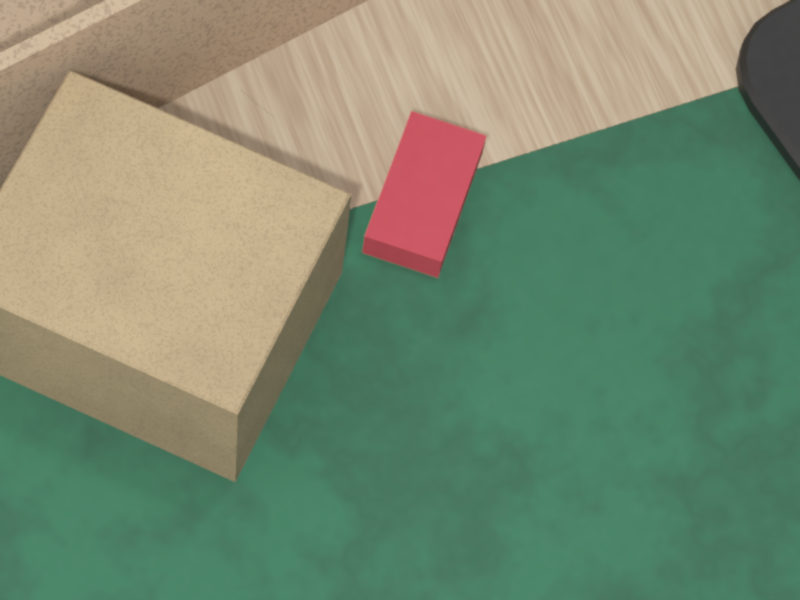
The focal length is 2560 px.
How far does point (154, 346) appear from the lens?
739 millimetres

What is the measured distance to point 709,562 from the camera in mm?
790

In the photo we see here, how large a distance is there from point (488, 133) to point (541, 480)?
0.121 m

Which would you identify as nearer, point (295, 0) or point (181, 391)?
point (181, 391)

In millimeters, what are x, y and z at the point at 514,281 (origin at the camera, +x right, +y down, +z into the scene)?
(37, -6, 822)

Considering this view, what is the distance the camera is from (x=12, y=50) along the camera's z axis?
758mm

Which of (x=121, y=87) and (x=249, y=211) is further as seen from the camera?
(x=121, y=87)

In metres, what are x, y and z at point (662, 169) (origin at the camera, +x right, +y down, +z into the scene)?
(0.086, -0.043, 0.842)

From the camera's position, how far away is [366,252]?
82.1 cm

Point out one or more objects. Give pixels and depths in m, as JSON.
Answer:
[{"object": "block", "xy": [424, 194], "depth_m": 0.817}]

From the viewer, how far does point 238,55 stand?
2.748ft

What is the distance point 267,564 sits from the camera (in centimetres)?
78.0

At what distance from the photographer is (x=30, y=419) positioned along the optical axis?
0.792m

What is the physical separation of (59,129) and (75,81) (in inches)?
0.66

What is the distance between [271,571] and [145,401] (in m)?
0.067

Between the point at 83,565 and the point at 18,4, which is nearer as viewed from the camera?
the point at 83,565

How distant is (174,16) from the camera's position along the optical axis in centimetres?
78.9

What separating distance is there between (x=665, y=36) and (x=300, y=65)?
0.405 ft
